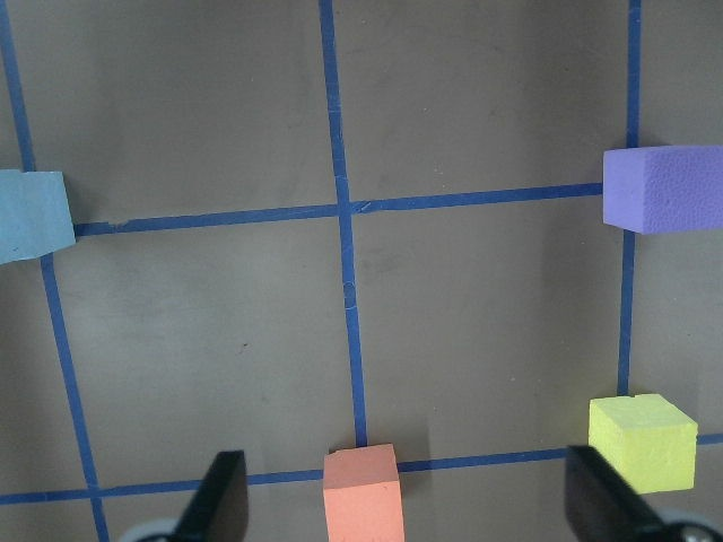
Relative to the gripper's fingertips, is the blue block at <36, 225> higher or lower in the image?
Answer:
Higher.
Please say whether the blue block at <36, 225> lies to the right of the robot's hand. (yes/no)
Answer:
No.
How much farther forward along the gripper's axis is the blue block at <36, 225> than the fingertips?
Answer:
22.4 centimeters.
